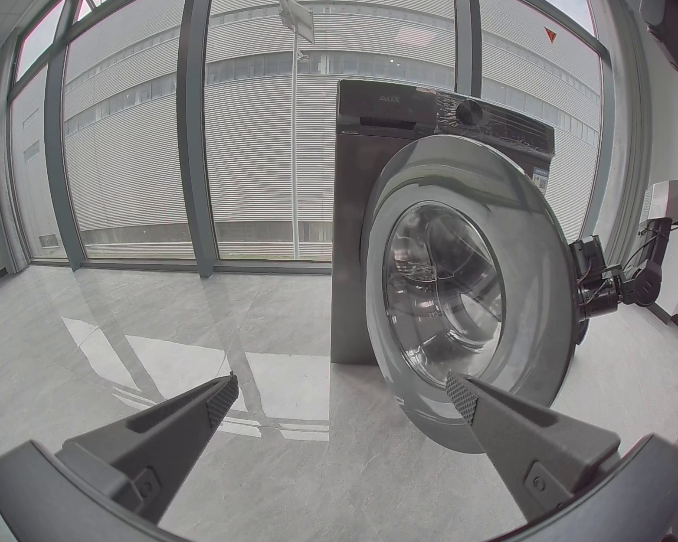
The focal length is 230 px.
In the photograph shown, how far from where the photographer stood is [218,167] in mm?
1117

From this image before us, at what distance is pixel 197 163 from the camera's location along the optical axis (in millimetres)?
1029

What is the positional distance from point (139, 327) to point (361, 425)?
3.424 ft

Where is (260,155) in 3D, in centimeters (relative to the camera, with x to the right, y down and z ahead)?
(-42.2, -62.3, 110.1)

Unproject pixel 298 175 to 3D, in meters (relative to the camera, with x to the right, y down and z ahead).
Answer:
(-0.221, -0.516, 1.160)

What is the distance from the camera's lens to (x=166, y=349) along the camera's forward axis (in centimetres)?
75.0

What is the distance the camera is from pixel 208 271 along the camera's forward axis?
1.273m

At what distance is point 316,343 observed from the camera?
86.4cm

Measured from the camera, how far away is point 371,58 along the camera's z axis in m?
0.866

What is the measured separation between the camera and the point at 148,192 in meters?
1.125

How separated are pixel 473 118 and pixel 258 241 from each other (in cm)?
124.0

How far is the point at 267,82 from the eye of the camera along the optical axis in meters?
0.918

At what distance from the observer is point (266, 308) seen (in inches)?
40.91

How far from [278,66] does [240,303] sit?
48.81 inches

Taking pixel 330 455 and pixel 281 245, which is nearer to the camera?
pixel 330 455

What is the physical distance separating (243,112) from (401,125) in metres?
1.011

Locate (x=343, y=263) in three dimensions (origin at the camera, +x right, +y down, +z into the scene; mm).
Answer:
(12, -19, 572)

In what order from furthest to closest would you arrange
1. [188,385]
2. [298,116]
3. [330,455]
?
[298,116] > [188,385] > [330,455]

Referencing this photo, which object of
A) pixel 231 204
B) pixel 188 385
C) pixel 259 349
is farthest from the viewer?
pixel 231 204

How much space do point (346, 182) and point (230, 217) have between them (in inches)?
40.58

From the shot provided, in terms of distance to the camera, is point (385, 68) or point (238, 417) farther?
point (385, 68)

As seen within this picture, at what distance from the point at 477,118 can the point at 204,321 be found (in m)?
1.207

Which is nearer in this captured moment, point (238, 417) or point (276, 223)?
point (238, 417)
